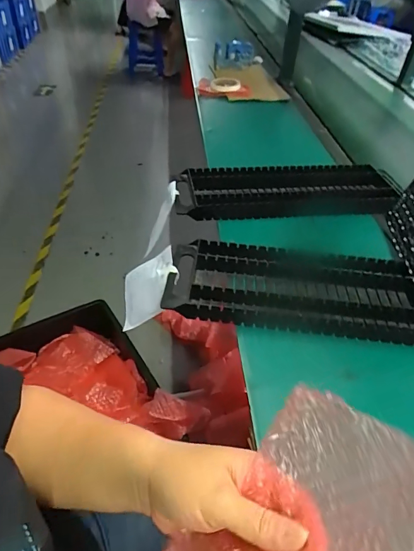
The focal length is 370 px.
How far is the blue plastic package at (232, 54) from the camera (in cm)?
131.3
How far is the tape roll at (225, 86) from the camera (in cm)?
116.4
